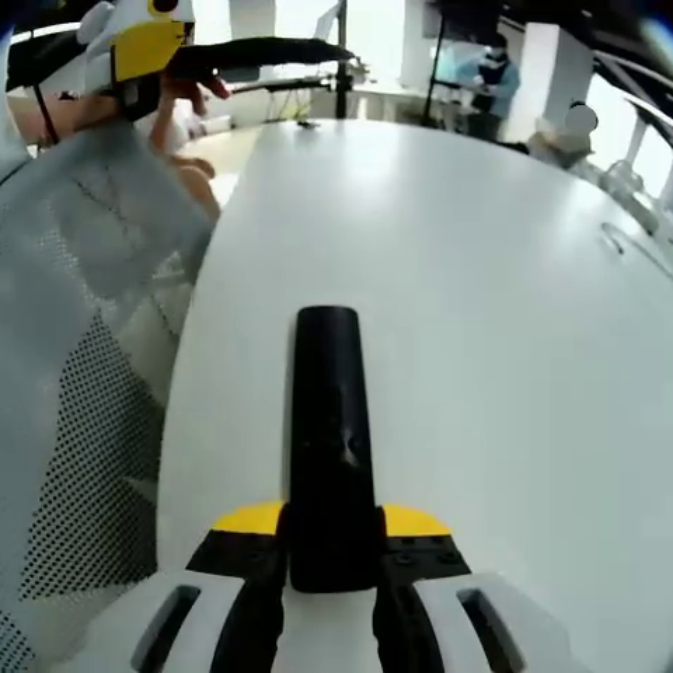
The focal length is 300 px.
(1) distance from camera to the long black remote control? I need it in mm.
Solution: 105 millimetres
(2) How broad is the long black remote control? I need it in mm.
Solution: 35 millimetres
